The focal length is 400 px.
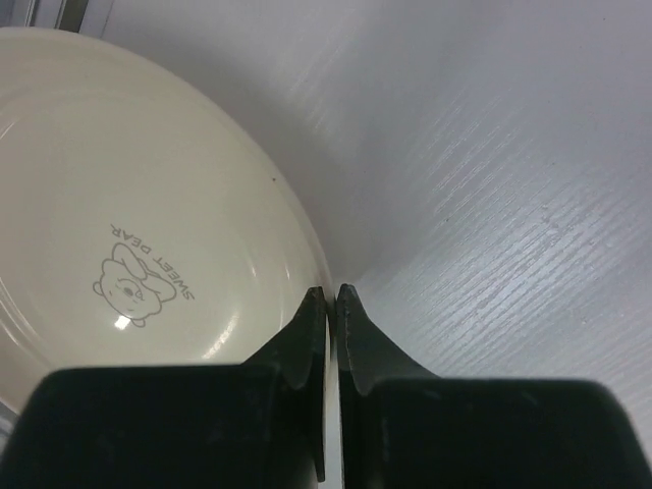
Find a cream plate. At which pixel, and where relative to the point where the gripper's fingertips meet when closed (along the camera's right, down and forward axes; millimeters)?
(132, 204), offset (-81, -36, 11)

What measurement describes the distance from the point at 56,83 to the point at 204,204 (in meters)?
0.07

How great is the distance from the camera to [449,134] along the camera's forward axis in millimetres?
125

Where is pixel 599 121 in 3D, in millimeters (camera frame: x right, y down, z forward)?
(77, -36, 113)

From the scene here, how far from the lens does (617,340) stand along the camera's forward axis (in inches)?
5.46

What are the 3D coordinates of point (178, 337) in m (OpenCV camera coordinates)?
(-0.071, 0.043, 0.185)

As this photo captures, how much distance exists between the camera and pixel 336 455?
0.20 metres

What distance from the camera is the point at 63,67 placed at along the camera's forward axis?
0.14 m

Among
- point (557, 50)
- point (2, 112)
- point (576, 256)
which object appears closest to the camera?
point (557, 50)

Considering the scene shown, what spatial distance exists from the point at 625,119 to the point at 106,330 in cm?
22.5

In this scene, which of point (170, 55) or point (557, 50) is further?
point (170, 55)

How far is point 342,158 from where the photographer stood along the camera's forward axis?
0.14m

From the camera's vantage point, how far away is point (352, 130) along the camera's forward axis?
0.430ft

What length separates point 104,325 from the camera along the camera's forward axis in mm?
193

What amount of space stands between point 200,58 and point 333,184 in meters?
0.06

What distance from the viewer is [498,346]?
0.15 m

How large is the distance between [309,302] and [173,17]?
10.4 cm
